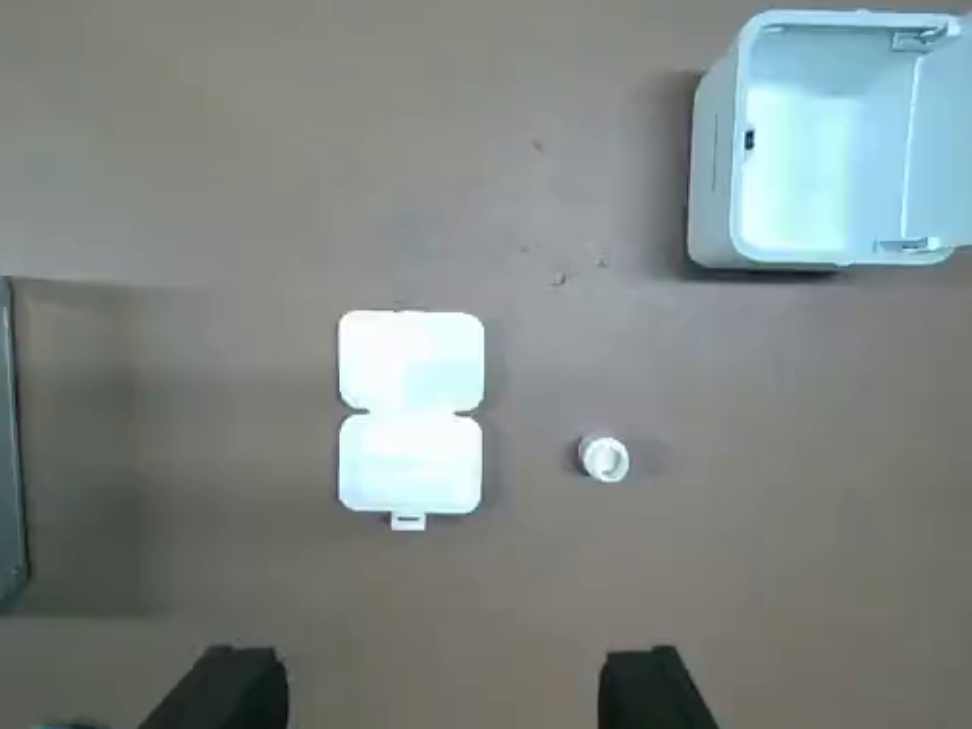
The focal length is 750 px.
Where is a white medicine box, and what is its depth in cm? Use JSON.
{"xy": [864, 137], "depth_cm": 55.5}
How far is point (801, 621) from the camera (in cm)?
62.8
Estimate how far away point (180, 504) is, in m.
0.596
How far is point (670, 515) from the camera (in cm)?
61.1
